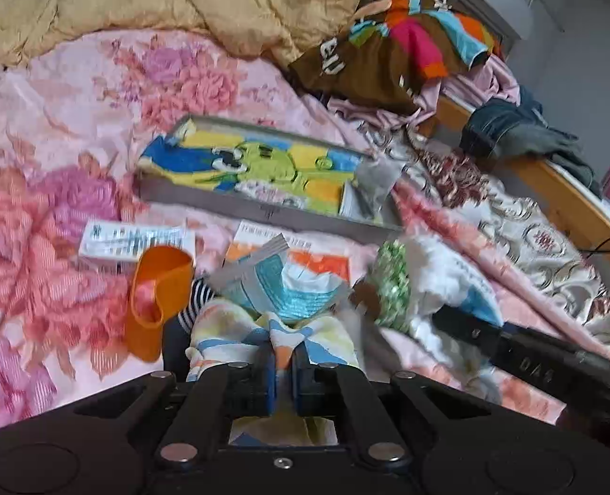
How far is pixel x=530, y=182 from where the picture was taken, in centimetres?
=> Roughly 59.8 cm.
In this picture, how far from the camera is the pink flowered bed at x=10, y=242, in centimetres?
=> 22.7 cm or so.
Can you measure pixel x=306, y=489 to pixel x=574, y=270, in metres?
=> About 0.617 m, straight-line.
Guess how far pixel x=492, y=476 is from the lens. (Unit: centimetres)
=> Approximately 4.6 cm.
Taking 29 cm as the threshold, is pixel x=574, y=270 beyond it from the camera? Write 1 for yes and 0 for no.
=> 1
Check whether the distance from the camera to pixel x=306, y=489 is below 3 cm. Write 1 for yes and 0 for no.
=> 0
